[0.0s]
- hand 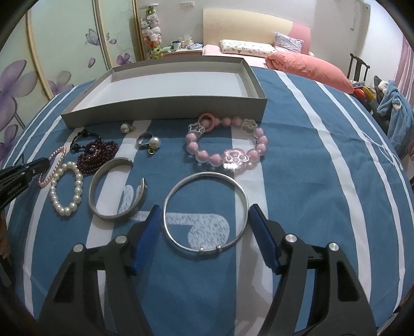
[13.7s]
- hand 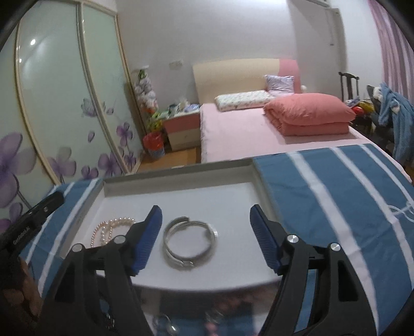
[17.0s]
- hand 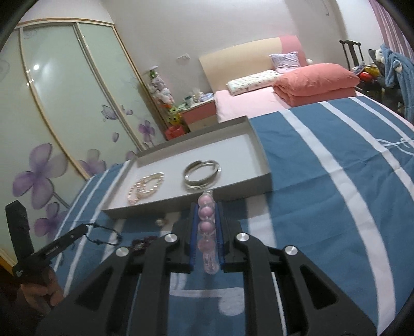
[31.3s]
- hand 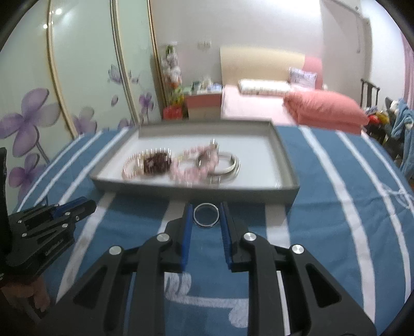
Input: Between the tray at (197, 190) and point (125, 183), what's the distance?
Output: Approximately 10.7 centimetres.
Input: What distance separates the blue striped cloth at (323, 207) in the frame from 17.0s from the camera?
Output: The camera is 14.8 centimetres from the blue striped cloth at (323, 207) in the frame from 17.0s.
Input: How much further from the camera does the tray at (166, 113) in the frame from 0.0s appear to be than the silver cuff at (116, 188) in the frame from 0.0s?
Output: It's 4.9 centimetres deeper.
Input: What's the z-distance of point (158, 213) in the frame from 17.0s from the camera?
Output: Looks like 24.8 centimetres.
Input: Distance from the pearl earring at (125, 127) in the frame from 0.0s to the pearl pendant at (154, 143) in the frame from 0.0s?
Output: It's about 5.8 centimetres.
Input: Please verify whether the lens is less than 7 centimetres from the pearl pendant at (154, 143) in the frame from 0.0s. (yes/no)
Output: No
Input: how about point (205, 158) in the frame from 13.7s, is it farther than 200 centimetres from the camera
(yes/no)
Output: No
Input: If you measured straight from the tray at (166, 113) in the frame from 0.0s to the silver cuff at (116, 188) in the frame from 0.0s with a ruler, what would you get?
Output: ~10.7 centimetres
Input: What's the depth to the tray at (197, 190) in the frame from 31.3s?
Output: Roughly 19.1 centimetres from the viewpoint.
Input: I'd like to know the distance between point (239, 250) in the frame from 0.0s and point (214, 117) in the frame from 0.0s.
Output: I'd say 14.5 centimetres.
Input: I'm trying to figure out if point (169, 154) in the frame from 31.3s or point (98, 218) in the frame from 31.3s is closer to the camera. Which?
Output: Going with point (98, 218) in the frame from 31.3s.
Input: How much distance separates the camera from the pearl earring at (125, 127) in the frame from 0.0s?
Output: 17.7 centimetres.
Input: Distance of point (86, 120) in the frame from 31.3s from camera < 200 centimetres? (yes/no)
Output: Yes
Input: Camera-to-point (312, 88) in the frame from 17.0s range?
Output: It's about 81.2 centimetres away.
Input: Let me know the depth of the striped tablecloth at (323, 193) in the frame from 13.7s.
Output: The camera is 20.8 centimetres from the striped tablecloth at (323, 193) in the frame from 13.7s.
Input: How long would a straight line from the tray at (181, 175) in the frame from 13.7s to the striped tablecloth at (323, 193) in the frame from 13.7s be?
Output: It comes to 25.3 centimetres.
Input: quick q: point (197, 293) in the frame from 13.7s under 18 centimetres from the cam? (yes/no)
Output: Yes
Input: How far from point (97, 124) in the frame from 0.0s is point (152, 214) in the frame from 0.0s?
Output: It comes to 19.3 centimetres.
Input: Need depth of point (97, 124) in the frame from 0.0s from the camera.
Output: 19.7 centimetres, roughly.
